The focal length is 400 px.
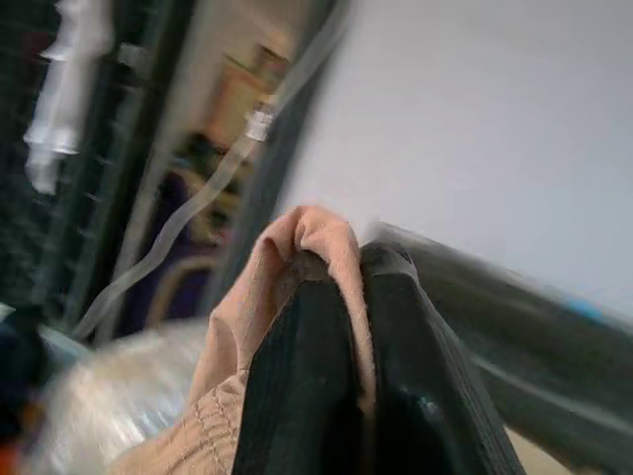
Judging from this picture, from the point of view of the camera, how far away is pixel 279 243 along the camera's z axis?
9.6 cm

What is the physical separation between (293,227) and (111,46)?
1.108m

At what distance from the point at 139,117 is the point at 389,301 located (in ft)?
3.845

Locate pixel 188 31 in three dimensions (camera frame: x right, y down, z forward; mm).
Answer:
(-312, -494, 990)

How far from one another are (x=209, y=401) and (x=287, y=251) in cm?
4.1

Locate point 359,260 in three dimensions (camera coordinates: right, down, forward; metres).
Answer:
(0.009, 0.006, 0.079)

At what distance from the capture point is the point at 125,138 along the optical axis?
3.679ft

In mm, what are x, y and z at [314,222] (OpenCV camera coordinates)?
(0, -2, 93)

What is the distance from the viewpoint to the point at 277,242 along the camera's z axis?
96mm

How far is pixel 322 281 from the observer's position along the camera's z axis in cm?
7.2

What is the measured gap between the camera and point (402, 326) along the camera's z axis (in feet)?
0.203

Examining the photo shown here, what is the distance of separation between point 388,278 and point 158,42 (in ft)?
3.512

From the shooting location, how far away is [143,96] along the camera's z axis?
1.059m

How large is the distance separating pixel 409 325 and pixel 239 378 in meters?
0.052

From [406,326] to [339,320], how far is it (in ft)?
0.034

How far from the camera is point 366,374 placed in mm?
61

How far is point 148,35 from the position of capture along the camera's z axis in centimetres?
95.3

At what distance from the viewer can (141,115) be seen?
3.559ft
